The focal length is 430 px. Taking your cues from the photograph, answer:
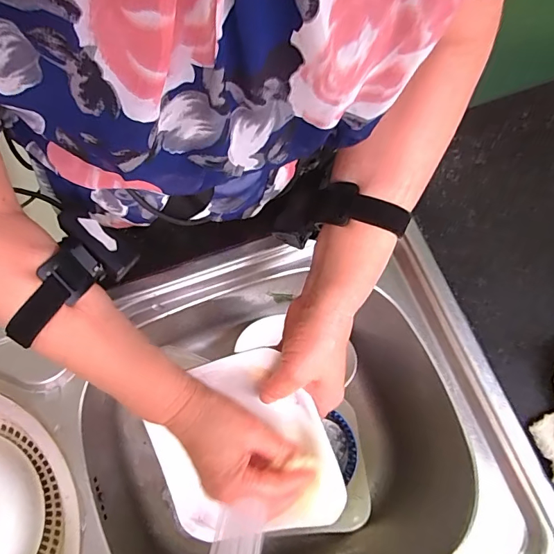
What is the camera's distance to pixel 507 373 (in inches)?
18.44

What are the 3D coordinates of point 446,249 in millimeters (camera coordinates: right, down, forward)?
(164, -27, 499)

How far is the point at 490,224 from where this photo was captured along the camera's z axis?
51.1cm

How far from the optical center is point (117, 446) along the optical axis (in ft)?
1.673

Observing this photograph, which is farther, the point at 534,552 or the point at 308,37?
the point at 534,552

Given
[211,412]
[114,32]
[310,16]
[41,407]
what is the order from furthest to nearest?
1. [41,407]
2. [211,412]
3. [310,16]
4. [114,32]

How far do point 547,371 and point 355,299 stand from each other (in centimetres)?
23.0

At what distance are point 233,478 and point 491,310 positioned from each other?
31.0 centimetres

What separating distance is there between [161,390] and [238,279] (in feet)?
0.557

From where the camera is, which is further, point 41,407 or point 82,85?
point 41,407

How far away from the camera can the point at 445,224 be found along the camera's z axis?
505mm

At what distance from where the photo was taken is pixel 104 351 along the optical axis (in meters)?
0.299

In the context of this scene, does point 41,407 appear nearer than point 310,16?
No

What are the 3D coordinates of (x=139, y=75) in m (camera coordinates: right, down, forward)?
(-0.066, -0.092, 0.192)

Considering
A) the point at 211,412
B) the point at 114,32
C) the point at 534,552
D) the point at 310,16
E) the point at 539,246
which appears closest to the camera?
the point at 114,32

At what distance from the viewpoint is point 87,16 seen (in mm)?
169

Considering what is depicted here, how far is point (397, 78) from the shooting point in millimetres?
269

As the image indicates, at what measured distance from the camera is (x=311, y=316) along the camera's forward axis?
1.187 ft

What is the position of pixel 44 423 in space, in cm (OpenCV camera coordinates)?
(-22.8, 14.4, 37.9)

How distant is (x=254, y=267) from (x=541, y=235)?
299 millimetres

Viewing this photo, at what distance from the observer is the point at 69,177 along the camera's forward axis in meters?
0.308

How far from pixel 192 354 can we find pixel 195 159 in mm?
349

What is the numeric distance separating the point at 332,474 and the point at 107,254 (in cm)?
26.9
